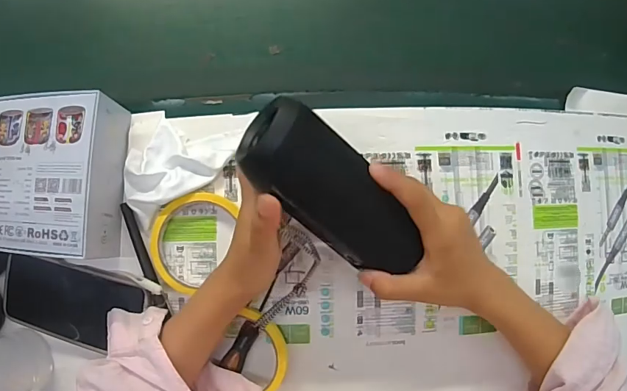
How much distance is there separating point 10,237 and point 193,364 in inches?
7.66

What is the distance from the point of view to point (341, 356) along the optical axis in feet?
1.282

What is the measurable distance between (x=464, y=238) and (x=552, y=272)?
0.150 metres

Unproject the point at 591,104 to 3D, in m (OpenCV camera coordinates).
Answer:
(0.302, -0.099, 0.411)

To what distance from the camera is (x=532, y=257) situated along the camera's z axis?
0.399 metres

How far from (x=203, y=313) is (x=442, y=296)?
185mm

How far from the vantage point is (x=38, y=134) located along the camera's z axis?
0.335m

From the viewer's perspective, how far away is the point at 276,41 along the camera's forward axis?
0.432 metres

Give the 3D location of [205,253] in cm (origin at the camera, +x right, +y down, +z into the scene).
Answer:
(-9.8, 5.3, 39.8)

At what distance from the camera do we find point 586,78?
425 mm

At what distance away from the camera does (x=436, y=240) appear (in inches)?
12.55

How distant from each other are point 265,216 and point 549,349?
0.271 m

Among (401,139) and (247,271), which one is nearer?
(247,271)

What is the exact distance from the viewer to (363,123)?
41.8cm

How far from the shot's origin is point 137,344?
1.110ft

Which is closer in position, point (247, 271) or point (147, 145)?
point (247, 271)

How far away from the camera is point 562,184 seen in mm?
406

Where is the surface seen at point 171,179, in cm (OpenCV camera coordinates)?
(-12.7, -1.5, 39.0)

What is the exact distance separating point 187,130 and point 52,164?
130mm

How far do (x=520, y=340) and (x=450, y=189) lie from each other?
15.1 centimetres
